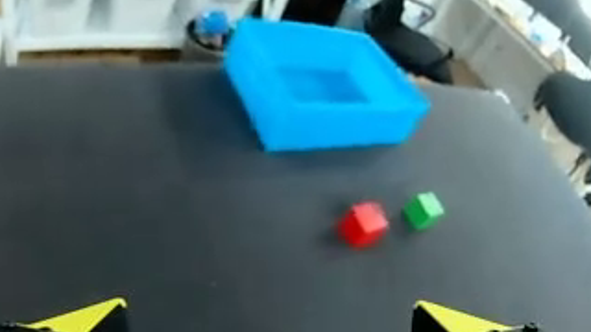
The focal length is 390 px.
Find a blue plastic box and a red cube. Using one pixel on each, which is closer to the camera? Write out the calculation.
Blue plastic box: pixel (316, 85), depth ≈ 54.3 cm
Red cube: pixel (366, 224), depth ≈ 36.1 cm
Compare the depths: 36.1 < 54.3
Closer: red cube
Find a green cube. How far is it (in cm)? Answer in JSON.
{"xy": [423, 211], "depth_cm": 41.0}
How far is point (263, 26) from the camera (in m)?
0.474
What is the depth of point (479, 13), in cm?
260.0
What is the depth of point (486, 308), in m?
0.374
